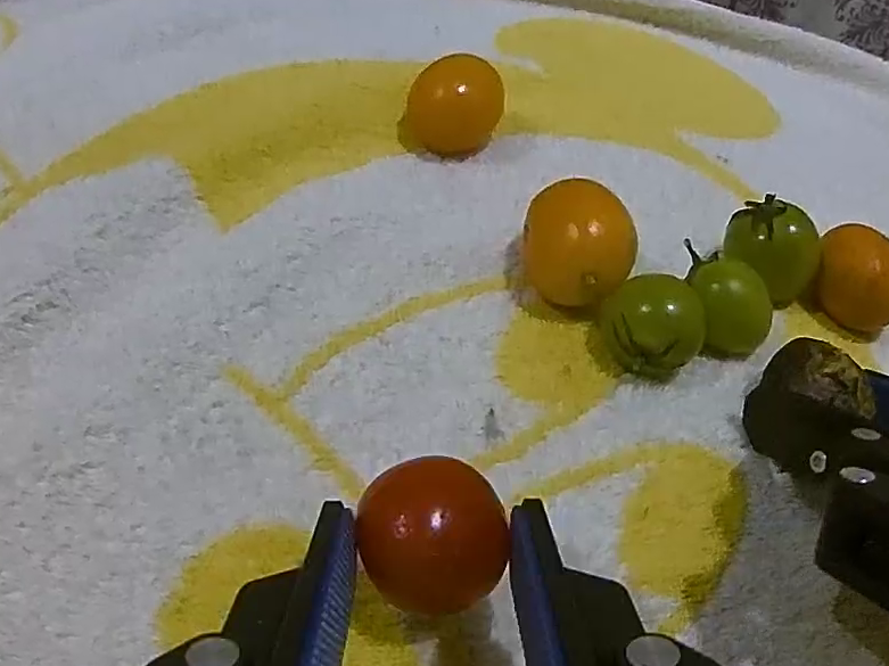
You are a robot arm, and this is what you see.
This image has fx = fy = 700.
<question>In the camera's view, should the gripper head right or left to get from the red tomato @ (429, 518) to the orange tomato @ (866, 282)?</question>
<answer>right</answer>
<question>If the orange tomato @ (866, 282) started tipping sideways toward the red tomato @ (429, 518), which side of the orange tomato @ (866, 282), right or left as the camera sees it, would need a brace?</question>
<answer>left</answer>
<question>When painting this scene from back to front, would the red tomato @ (429, 518) be painted before the orange fruit @ (582, 230)?</question>
<answer>no</answer>
<question>Would the red tomato @ (429, 518) need a longer hook than the orange tomato @ (866, 282) to pull it in to the camera?</question>
<answer>no</answer>
